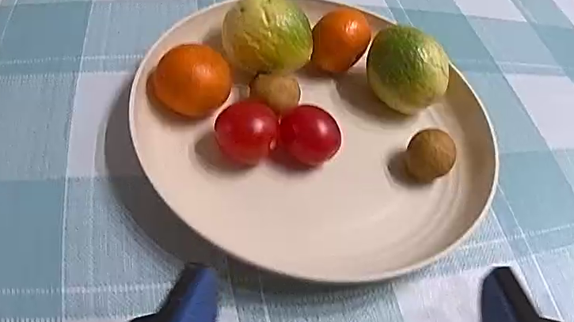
Is the round red tomato seen at (x=306, y=132)'s width under 1.3 cm?
Answer: No.
I want to know how far the cream plate is from the camera.
Answer: 26 cm.
